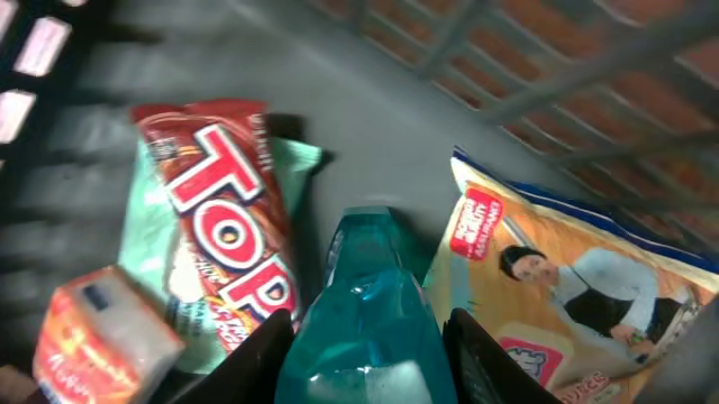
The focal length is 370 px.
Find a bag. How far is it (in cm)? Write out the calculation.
Position in the image: (585, 295)
Opposite edges: (442, 242), (671, 346)
Apparent size = sqrt((671 - 442)**2 + (346 - 242)**2) = 252 px
Real size ~ 11.1 cm
Depth = focal length * real size / apparent size = 370 * 11.1 / 252 = 16.3 cm
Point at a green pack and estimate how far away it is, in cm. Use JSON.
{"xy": [151, 259], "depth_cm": 17.1}
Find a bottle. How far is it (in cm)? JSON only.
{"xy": [365, 358], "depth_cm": 6.7}
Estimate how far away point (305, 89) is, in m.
0.180
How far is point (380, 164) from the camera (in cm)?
18.5
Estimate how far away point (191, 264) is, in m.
0.169
